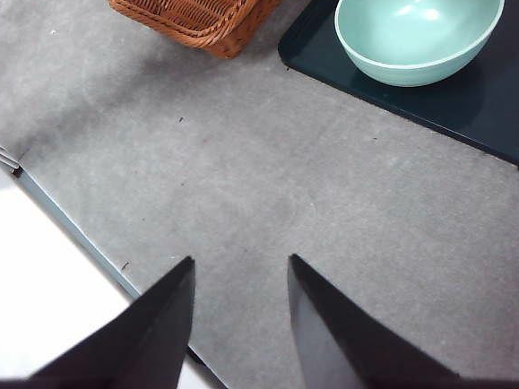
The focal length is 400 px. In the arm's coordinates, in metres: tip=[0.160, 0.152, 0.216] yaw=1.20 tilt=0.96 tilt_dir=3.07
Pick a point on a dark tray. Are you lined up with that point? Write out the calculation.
Dark tray: at (471, 107)
Going straight down, the gripper lands at: (347, 349)
Offset right in the picture: about 0.120 m
Offset up in the picture: about 0.172 m
Picture right, in the arm's axes = (cos(yaw), sin(yaw)) = (cos(1.20), sin(1.20)) = (0.362, 0.932)
Picture up, in the arm's axes = (-sin(yaw), cos(yaw)) = (-0.932, 0.362)
Move = offset right * picture right + offset up * picture up = 0.120 * (0.362, 0.932) + 0.172 * (-0.932, 0.362) = (-0.117, 0.174) m
New position = tip + move = (0.160, 0.152) + (-0.117, 0.174) = (0.043, 0.326) m
Distance to move = sqrt((-0.117)^2 + 0.174^2) = 0.210 m
Lined up (within 0.02 m)? 0.210 >= 0.02, so no
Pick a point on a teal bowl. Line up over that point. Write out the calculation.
Teal bowl: at (414, 21)
Going straight down, the gripper lands at: (347, 349)
Offset right in the picture: about 0.098 m
Offset up in the picture: about 0.271 m
Picture right, in the arm's axes = (cos(yaw), sin(yaw)) = (cos(1.20), sin(1.20)) = (0.362, 0.932)
Picture up, in the arm's axes = (-sin(yaw), cos(yaw)) = (-0.932, 0.362)
Move = offset right * picture right + offset up * picture up = 0.098 * (0.362, 0.932) + 0.271 * (-0.932, 0.362) = (-0.217, 0.189) m
New position = tip + move = (0.160, 0.152) + (-0.217, 0.189) = (-0.057, 0.341) m
Distance to move = sqrt((-0.217)^2 + 0.189^2) = 0.288 m
Already lined up (within 0.02 m)? 0.288 >= 0.02, so no
